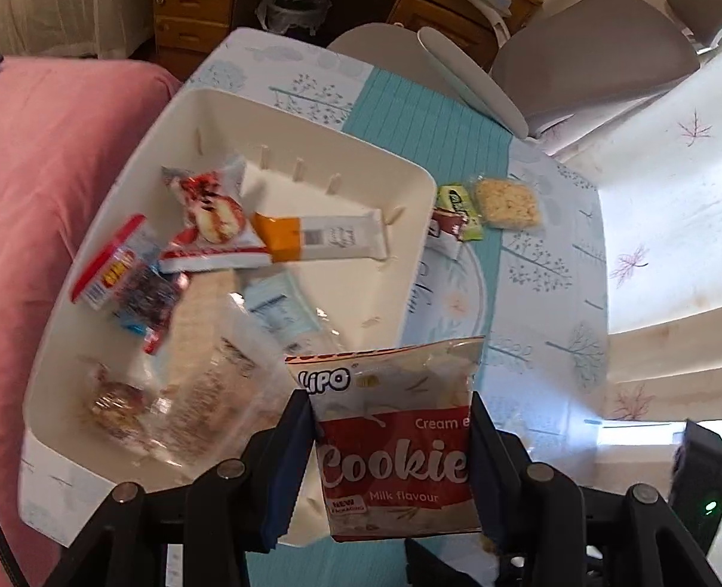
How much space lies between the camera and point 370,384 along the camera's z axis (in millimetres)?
106

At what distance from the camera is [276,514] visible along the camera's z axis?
0.231 ft

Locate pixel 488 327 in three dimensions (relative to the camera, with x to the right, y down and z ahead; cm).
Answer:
(14.4, 3.8, 39.8)

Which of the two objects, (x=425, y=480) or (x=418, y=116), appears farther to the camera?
(x=418, y=116)

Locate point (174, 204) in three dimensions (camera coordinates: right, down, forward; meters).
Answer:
(-0.173, -0.083, 0.304)

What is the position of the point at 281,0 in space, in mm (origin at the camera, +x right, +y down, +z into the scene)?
(-333, -1164, 1098)

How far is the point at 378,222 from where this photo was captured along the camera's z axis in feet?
1.224

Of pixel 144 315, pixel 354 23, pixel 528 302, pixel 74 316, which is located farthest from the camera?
pixel 354 23

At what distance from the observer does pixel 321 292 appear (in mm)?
349

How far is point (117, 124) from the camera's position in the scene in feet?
1.536

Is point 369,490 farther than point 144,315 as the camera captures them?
No

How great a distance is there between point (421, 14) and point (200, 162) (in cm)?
92.0

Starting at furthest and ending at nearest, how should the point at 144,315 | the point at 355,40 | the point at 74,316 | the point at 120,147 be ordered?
1. the point at 355,40
2. the point at 120,147
3. the point at 144,315
4. the point at 74,316

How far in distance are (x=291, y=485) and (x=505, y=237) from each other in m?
0.432

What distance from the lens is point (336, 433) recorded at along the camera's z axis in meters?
0.107

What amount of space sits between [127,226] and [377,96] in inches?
14.09

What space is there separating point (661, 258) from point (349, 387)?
53.6 cm

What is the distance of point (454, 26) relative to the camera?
2.833ft

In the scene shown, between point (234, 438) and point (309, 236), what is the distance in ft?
0.643

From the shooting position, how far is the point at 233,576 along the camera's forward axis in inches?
1.82

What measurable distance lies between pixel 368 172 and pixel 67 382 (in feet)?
1.077

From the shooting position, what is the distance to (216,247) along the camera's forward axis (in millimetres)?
288

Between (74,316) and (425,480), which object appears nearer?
(425,480)
